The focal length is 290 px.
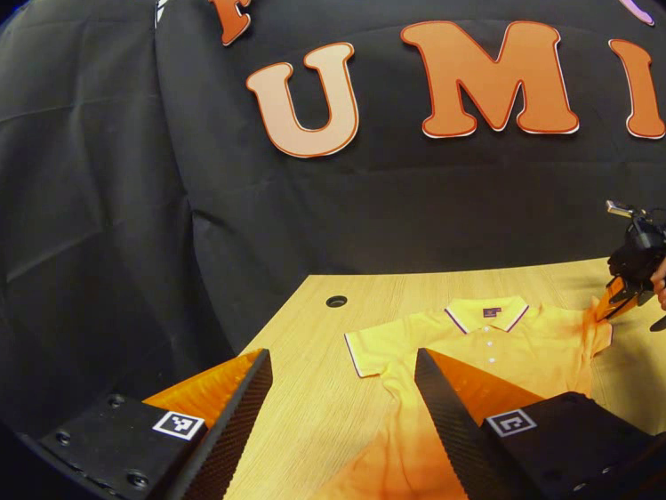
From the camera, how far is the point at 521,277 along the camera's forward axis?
600 millimetres

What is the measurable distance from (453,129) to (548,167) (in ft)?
0.824

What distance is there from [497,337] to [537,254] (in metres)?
0.326

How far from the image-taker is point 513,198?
1.858 ft

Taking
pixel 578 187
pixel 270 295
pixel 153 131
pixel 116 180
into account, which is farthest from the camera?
pixel 270 295

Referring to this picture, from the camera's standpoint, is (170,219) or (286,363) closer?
(286,363)

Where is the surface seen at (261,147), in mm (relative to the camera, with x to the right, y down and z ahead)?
(-204, -328, 741)

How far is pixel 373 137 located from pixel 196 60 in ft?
2.099

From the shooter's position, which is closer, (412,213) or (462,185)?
(462,185)

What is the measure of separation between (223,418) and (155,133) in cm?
87.7

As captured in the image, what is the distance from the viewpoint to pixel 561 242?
1.843 feet

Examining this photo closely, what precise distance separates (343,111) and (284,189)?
302 millimetres

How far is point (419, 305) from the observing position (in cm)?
62.2

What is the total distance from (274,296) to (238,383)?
0.800 metres

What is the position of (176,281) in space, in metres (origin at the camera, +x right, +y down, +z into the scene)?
(-0.452, 0.110, 0.732)

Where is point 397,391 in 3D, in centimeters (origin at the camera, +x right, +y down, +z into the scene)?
(10.3, 26.4, 40.2)

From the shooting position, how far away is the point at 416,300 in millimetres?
646

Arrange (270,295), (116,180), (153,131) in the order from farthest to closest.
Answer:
(270,295) > (153,131) > (116,180)

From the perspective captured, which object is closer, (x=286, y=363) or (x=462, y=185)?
(x=286, y=363)

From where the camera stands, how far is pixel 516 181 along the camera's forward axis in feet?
1.782

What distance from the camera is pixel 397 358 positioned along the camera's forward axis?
0.482m

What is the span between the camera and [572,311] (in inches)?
16.57

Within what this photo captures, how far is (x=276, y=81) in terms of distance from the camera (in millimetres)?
621
